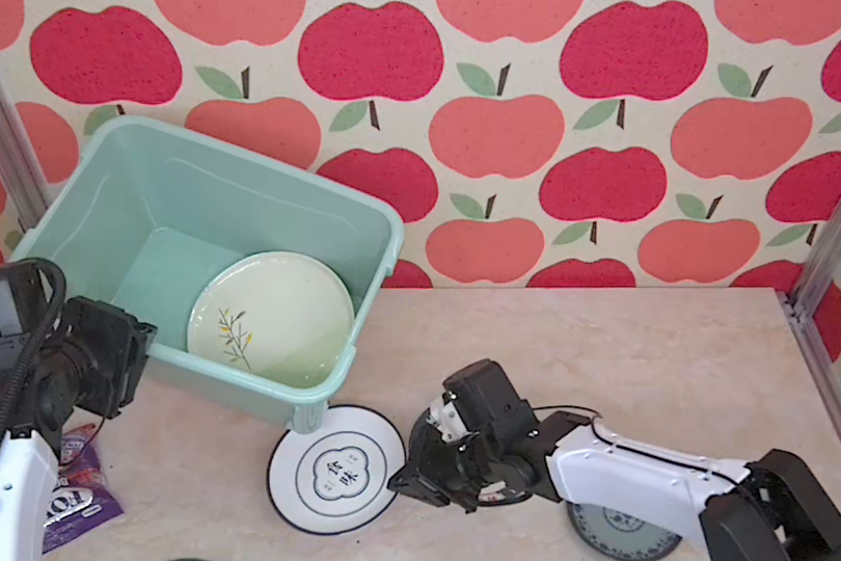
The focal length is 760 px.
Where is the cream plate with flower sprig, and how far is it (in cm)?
(279, 316), 95.0 cm
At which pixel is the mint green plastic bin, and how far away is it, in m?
(146, 214), 0.957 m
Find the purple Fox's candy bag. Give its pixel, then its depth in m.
(82, 498), 0.966 m
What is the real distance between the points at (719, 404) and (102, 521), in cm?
86.2
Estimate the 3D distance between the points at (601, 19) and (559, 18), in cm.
5.3
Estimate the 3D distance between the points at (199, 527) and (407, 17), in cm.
69.4
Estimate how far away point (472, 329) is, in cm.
119.7
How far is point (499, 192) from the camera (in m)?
1.133
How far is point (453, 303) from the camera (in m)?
1.234
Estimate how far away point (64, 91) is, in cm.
100.3
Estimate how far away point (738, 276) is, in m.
1.256
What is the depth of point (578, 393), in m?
1.114
